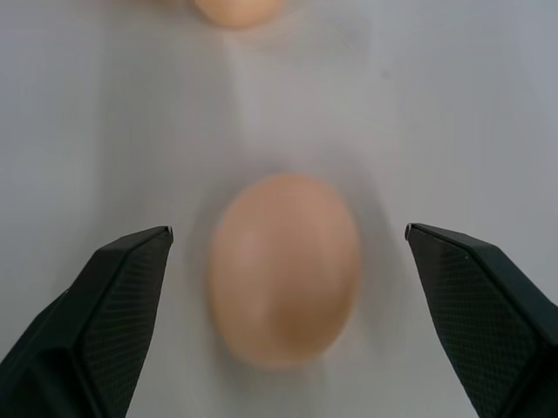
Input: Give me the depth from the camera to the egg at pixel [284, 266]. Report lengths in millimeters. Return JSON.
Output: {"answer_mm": 104}
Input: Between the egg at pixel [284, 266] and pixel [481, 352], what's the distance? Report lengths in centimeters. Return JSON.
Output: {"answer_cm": 5.4}
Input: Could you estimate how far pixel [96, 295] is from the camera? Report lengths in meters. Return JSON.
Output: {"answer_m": 0.062}
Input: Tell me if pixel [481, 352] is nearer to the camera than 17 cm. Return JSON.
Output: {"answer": true}
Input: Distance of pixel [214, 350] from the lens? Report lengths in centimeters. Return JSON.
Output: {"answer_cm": 10.1}
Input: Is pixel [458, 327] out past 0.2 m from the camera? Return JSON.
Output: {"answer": false}
